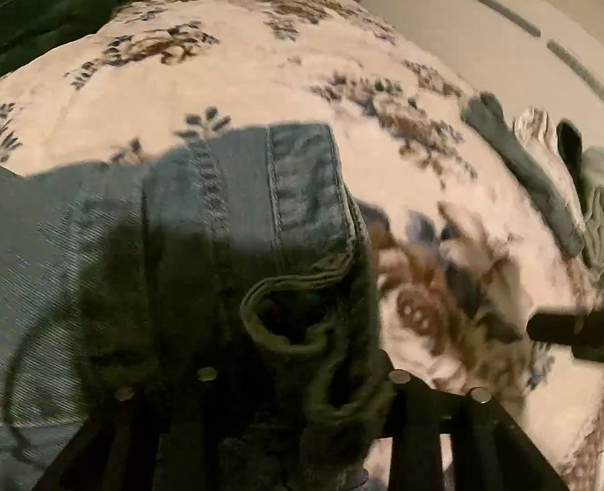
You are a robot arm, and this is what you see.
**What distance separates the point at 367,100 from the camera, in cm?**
35.6

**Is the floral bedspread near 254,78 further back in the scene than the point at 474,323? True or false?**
true

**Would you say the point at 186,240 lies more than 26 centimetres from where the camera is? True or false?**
false

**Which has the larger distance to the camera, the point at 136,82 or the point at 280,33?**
point at 280,33

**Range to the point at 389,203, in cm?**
25.5

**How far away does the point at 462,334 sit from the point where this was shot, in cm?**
20.6

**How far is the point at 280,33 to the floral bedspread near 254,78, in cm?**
24.4

